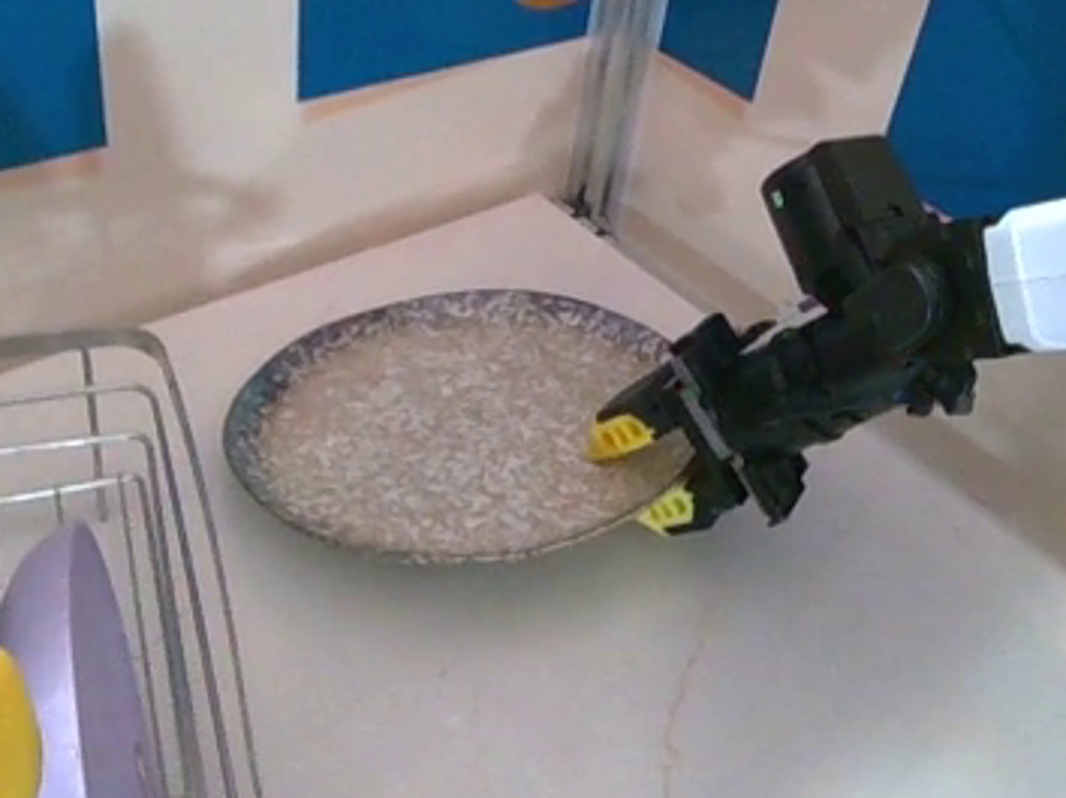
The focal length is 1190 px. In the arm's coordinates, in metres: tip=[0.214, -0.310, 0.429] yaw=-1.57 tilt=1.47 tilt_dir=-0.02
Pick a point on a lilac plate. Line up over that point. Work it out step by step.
Lilac plate: pixel (91, 718)
Going straight down, the gripper lands: below the image
Gap right in the image ≈ -0.110 m
Gap up in the image ≈ 0.147 m
Image right, in the arm's axes = (cos(yaw), sin(yaw)) = (cos(-1.57), sin(-1.57)) = (0.001, -1.000)
Image up, in the arm's axes = (-sin(yaw), cos(yaw)) = (1.000, 0.001)
Move = gap right · image right + gap up · image up = -0.110 · (0.001, -1.000) + 0.147 · (1.000, 0.001) = (0.147, 0.110) m
Goal = tip + move = (0.214, -0.310) + (0.147, 0.110) = (0.361, -0.200) m
Length of the move = √(0.147² + 0.110²) = 0.184 m
Lined up already (within 0.02 m)? 0.184 ≥ 0.02, so no
